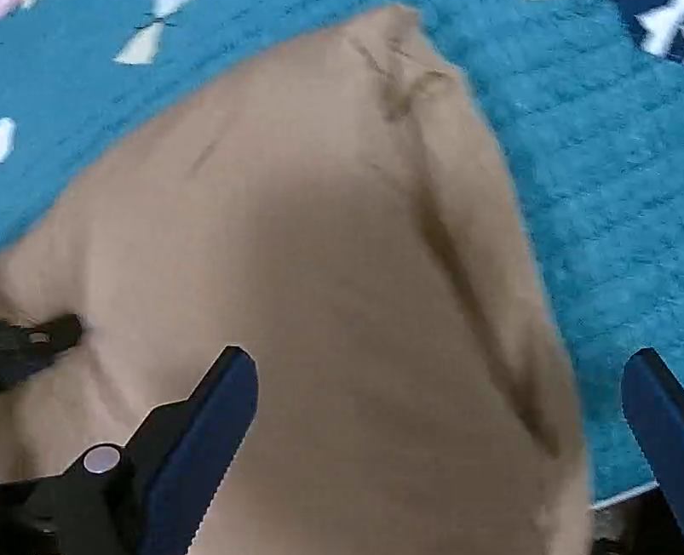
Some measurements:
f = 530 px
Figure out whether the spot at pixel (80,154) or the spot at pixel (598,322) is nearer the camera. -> The spot at pixel (598,322) is closer to the camera.
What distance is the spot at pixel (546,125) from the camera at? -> Looks like 174 mm.
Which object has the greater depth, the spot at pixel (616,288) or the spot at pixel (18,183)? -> The spot at pixel (18,183) is the more distant one.
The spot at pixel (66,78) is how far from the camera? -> Looks like 281 mm.
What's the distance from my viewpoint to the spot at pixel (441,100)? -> Looks like 163 mm.
